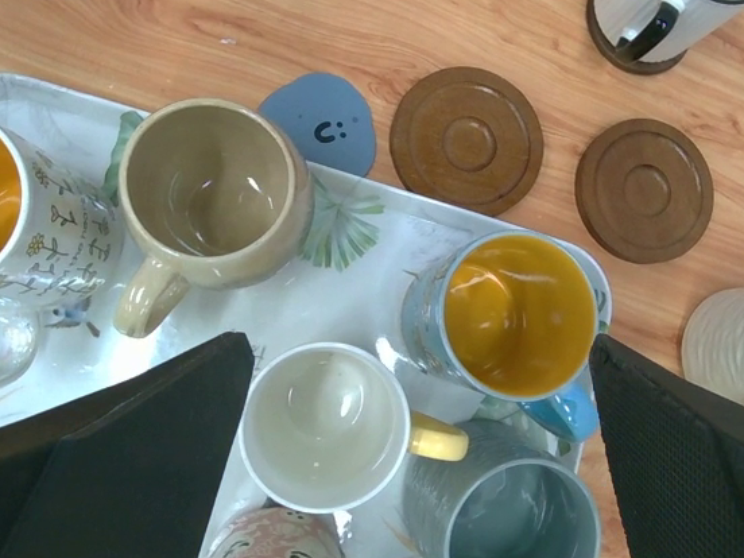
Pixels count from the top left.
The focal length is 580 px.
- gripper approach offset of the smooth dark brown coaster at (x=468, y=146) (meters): 0.250
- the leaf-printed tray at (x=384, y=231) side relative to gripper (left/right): left
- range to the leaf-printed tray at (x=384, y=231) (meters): 0.395
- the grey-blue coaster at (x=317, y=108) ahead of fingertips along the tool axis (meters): 0.258
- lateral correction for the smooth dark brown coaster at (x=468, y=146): right
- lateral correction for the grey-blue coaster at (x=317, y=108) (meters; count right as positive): -0.077
